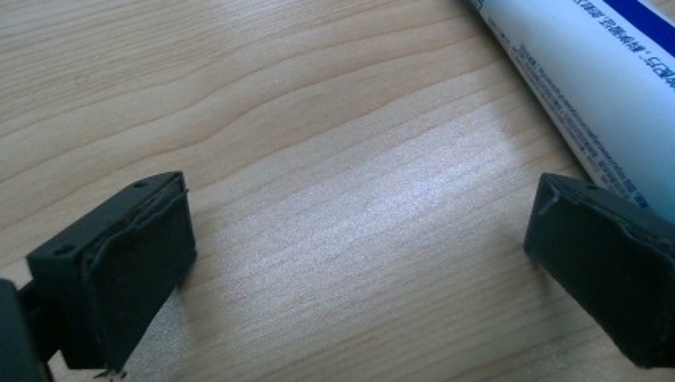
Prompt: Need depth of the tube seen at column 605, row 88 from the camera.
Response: About 92 mm.

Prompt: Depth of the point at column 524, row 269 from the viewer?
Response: About 98 mm.

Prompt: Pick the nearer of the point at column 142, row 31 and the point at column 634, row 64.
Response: The point at column 634, row 64.

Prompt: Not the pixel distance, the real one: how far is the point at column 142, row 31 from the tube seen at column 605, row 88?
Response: About 153 mm.

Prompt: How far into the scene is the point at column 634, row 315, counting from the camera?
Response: About 60 mm.

